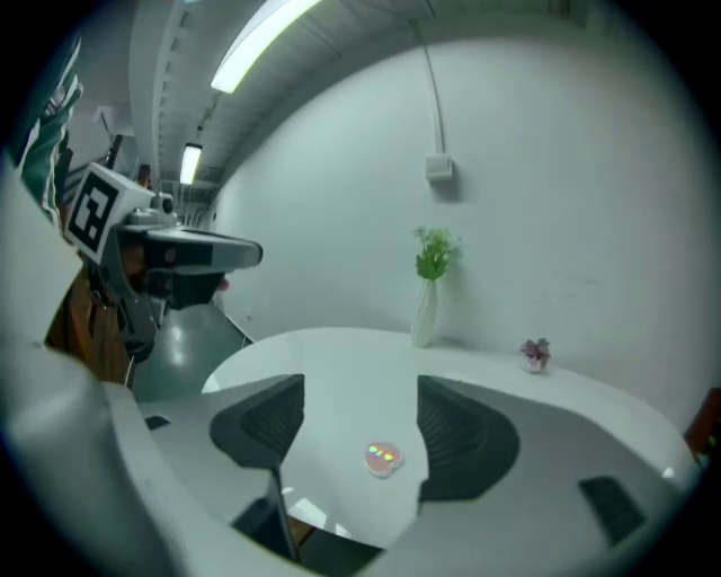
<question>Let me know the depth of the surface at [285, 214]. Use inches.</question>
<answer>around 39.3in</answer>
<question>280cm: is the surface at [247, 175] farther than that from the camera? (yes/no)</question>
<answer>no</answer>
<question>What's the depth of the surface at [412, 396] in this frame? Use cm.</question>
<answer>around 30.0cm</answer>
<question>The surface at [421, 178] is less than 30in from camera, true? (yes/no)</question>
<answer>yes</answer>
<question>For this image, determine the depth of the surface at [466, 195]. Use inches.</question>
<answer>around 17.5in</answer>
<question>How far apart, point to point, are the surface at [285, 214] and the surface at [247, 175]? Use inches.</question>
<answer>around 43.0in</answer>
